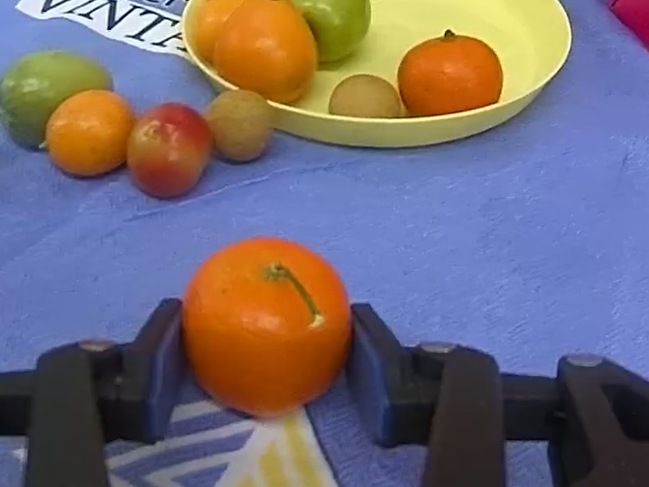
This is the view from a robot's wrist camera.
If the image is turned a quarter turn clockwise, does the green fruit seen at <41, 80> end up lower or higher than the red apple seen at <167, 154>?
Higher
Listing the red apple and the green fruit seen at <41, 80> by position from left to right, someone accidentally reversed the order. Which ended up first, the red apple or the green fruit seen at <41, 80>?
The red apple
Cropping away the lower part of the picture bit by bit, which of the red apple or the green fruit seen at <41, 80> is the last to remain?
The green fruit
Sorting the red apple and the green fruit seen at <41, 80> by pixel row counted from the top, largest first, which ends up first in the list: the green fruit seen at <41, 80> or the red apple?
The red apple
